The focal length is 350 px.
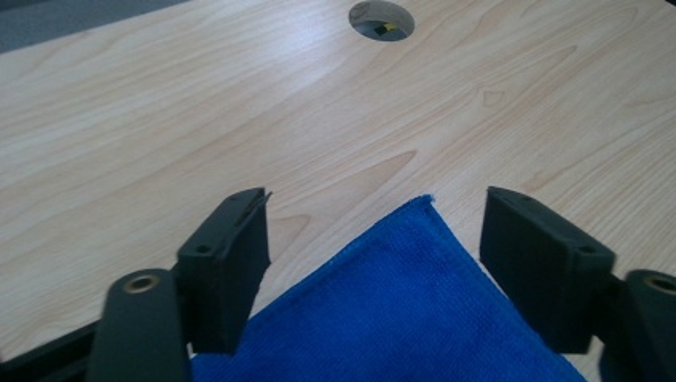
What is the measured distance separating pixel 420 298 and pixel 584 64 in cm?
22.5

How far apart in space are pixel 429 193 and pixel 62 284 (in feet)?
0.560

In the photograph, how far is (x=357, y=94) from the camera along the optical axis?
0.212 metres

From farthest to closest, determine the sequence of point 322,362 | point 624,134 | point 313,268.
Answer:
point 624,134, point 313,268, point 322,362

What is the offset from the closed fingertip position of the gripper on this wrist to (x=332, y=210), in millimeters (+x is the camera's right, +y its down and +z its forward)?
(-13, 4, 58)

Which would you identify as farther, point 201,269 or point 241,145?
point 241,145

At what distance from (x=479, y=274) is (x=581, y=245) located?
0.305ft

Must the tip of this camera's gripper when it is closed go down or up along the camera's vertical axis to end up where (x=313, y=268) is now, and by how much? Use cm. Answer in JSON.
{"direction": "down", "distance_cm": 2.8}

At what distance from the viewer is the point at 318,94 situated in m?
0.209

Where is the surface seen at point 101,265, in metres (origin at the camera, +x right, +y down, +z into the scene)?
(-0.101, 0.032, 0.147)

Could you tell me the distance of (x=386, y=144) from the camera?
19.5 cm

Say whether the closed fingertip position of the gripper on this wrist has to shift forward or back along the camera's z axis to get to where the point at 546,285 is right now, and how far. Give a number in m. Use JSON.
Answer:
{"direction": "back", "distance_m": 0.037}

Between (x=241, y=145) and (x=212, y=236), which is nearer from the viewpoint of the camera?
(x=212, y=236)

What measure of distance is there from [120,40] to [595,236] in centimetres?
29.9

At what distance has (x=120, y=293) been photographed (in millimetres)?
65

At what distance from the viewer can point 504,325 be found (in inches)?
5.79

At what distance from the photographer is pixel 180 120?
19.0 cm

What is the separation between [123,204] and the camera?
0.162 meters

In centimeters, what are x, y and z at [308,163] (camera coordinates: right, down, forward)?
(-1.5, -1.4, 18.3)

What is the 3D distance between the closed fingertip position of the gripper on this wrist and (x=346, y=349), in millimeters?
63

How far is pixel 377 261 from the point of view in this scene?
15.6cm

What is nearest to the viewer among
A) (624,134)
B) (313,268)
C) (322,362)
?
(322,362)

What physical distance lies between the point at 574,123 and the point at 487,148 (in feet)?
0.227

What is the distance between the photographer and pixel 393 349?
0.456ft

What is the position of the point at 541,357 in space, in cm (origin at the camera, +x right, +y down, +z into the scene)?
(8.5, 7.0, 14.2)

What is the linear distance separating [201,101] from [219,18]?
7.8 cm

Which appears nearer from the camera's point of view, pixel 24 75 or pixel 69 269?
pixel 69 269
